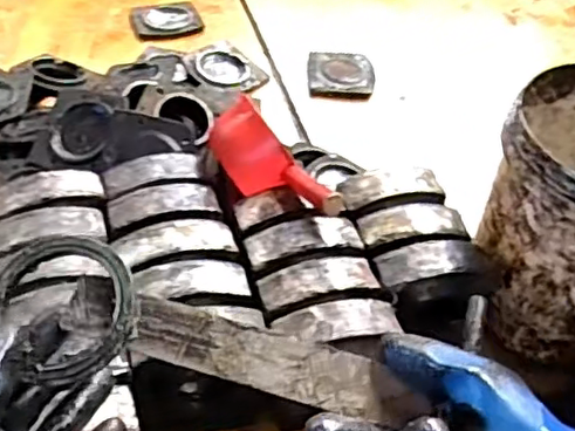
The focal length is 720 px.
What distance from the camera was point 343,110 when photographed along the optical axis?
1412 mm

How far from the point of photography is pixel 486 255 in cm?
95.2

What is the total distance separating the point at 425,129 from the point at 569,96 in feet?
1.226

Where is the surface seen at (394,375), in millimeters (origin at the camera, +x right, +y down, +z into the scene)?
(62, 93, 418)

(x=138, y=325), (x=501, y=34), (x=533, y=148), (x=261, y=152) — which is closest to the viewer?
(x=138, y=325)

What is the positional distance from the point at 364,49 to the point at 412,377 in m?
1.228

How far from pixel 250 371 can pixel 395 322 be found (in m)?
0.484

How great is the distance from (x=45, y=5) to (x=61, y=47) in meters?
0.155

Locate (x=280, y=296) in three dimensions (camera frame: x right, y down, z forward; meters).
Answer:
(-0.008, 0.102, 0.900)

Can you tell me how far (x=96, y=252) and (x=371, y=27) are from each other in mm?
1307

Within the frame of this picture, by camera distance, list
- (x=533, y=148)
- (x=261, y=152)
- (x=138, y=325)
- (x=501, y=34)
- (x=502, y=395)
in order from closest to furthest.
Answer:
(x=502, y=395)
(x=138, y=325)
(x=533, y=148)
(x=261, y=152)
(x=501, y=34)

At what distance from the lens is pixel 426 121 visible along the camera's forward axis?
1.374m

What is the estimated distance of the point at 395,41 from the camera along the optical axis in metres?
1.583

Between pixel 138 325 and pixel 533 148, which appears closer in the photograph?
pixel 138 325

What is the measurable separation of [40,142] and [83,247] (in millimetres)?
768

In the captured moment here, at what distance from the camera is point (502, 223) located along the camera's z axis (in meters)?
0.947

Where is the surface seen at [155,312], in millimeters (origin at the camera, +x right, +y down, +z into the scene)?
(-77, 56, 418)

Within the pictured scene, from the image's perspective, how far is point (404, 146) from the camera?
4.355 ft

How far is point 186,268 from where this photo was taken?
896mm

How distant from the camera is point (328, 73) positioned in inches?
56.79

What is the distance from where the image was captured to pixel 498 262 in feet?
3.169

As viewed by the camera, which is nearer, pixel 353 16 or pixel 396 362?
pixel 396 362
